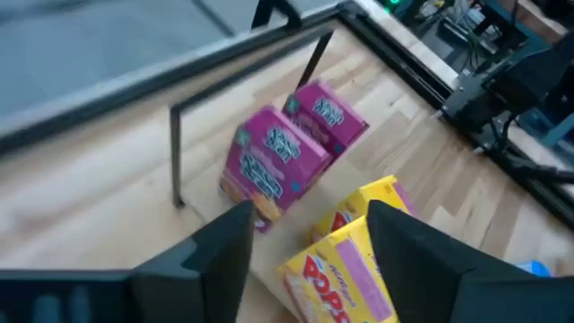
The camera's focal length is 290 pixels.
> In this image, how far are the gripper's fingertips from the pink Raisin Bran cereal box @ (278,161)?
Estimated at 0.129 m.
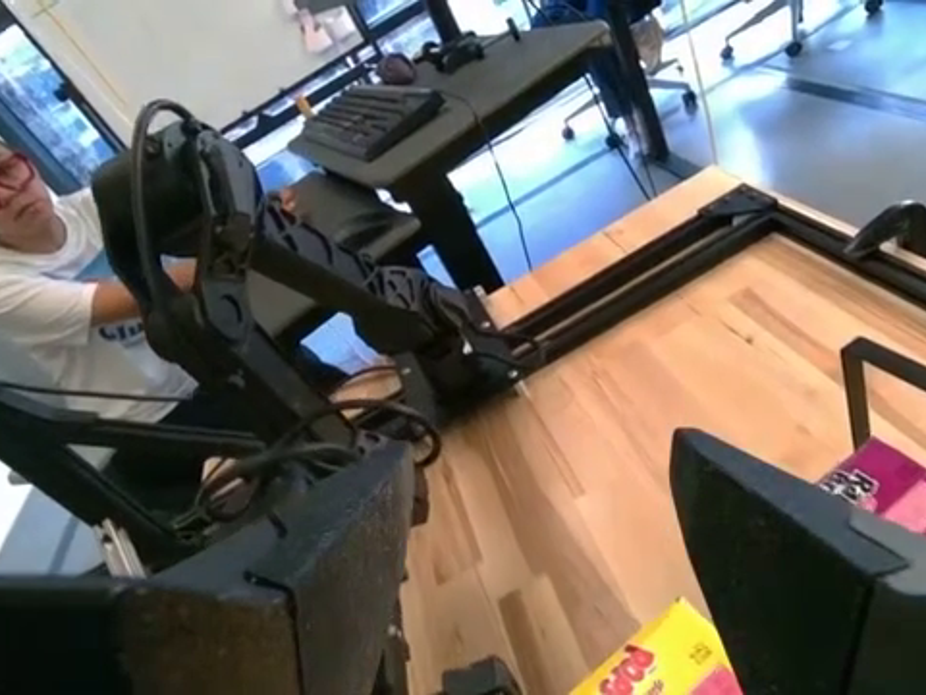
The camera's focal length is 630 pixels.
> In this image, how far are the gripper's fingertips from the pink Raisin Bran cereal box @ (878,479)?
Estimated at 0.197 m.
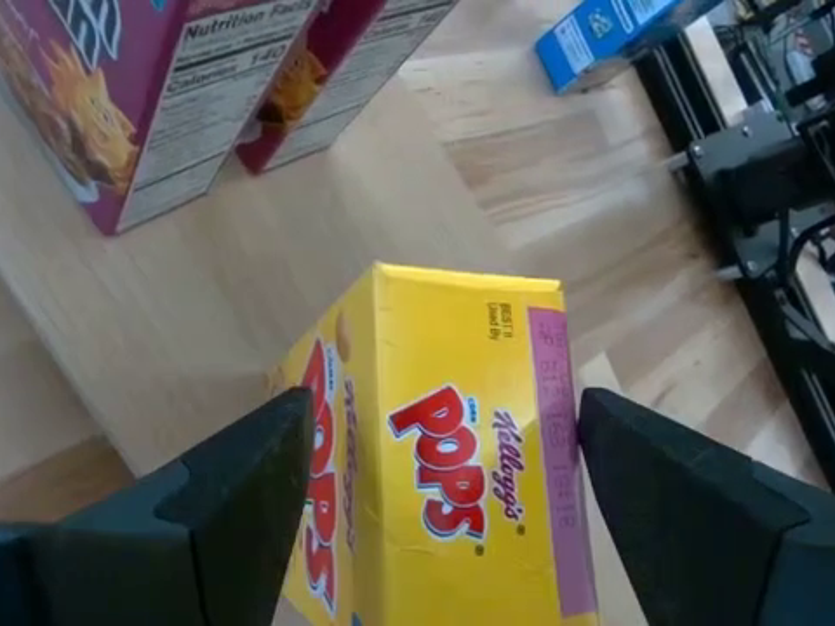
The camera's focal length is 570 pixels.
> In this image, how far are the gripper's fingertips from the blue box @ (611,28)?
Estimated at 0.367 m.
